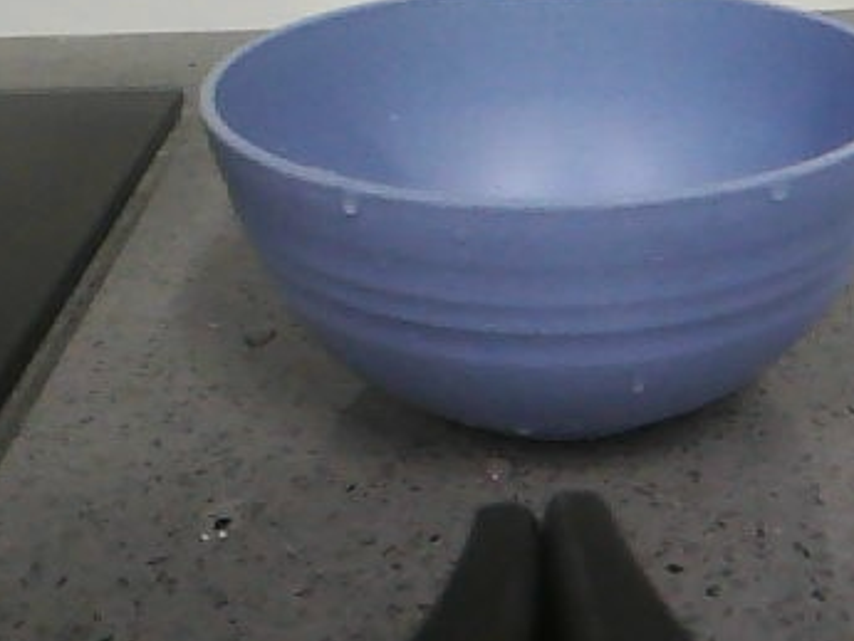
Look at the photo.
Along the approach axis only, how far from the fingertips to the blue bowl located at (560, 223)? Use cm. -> approx. 8.6cm
